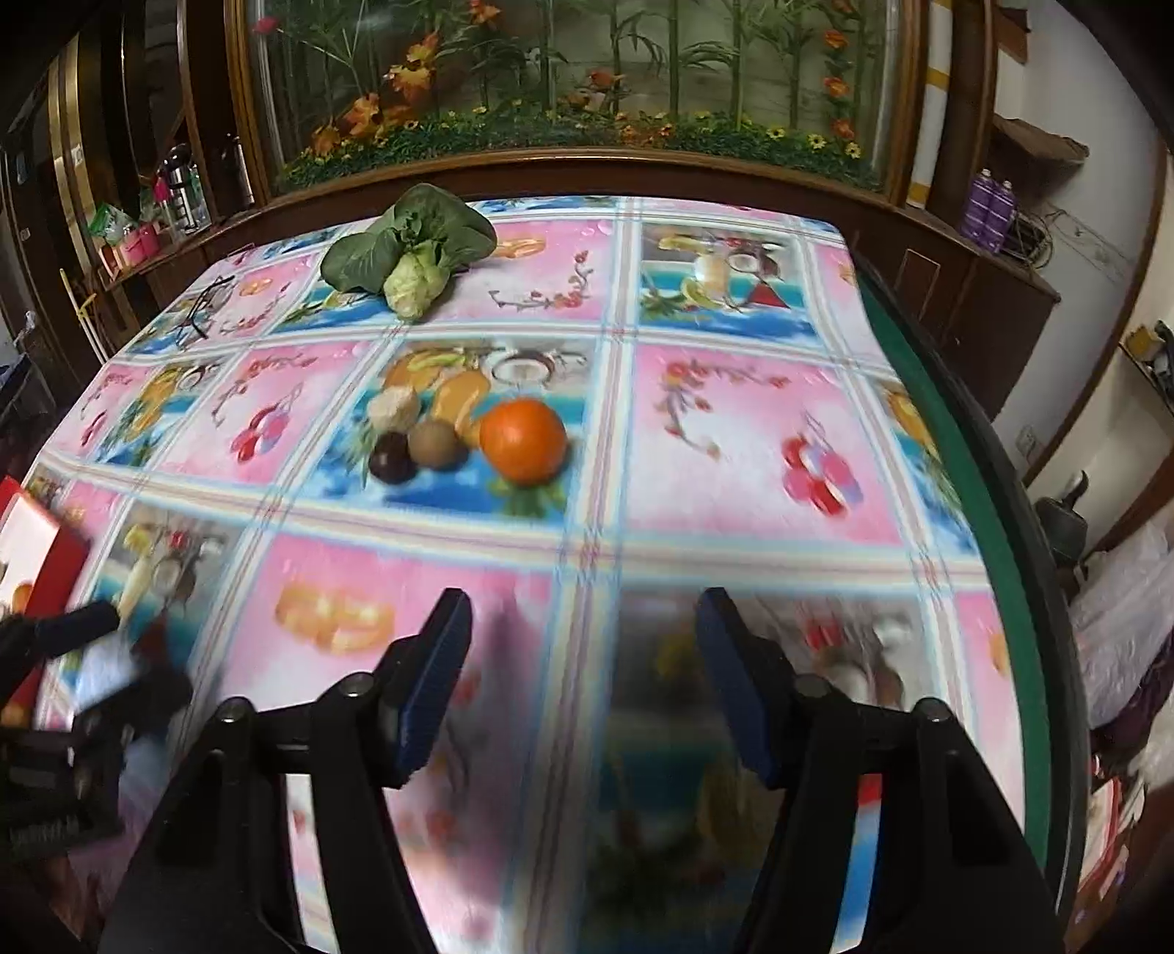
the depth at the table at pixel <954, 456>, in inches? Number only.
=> 7.1
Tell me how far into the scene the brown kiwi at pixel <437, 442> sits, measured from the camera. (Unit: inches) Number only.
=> 6.5
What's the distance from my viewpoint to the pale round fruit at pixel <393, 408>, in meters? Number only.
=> 0.184
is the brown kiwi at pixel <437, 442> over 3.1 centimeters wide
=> no
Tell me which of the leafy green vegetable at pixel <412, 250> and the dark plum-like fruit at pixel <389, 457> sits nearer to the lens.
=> dark plum-like fruit
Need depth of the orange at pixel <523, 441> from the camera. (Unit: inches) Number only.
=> 6.0
